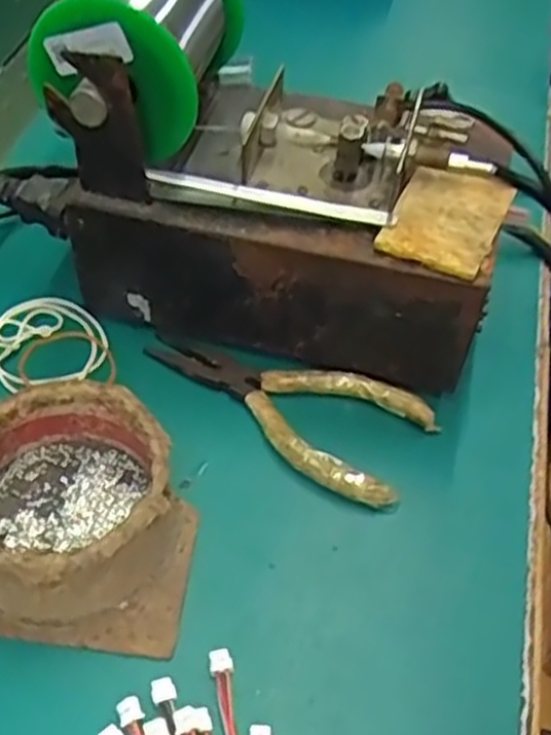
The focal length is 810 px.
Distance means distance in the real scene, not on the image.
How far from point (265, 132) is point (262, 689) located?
0.223 metres

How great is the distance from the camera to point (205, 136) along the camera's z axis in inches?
14.66

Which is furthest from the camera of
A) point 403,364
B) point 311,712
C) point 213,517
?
point 403,364

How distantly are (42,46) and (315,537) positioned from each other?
0.718 feet

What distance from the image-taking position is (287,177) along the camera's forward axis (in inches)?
13.96

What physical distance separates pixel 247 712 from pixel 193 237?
0.607ft

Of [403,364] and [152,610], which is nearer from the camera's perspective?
[152,610]

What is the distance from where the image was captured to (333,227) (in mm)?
334

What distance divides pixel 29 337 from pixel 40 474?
0.261 ft

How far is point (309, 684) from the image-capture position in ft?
0.928

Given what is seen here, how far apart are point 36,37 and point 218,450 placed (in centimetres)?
17.9

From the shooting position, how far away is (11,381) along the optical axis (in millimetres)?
364

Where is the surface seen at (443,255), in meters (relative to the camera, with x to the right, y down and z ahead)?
(0.065, -0.043, 0.321)

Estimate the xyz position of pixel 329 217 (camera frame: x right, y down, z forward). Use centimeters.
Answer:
(2.2, -6.0, 33.3)

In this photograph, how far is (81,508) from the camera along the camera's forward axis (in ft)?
1.034

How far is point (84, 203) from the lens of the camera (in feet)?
1.112

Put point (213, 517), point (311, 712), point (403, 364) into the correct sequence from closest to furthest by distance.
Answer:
point (311, 712) < point (213, 517) < point (403, 364)

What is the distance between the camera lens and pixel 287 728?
0.271m

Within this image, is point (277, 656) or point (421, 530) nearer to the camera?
point (277, 656)

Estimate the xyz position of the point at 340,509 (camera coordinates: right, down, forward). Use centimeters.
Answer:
(2.6, 5.8, 32.9)

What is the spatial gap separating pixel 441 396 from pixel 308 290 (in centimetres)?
7.9

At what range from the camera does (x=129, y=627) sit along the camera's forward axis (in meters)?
0.287
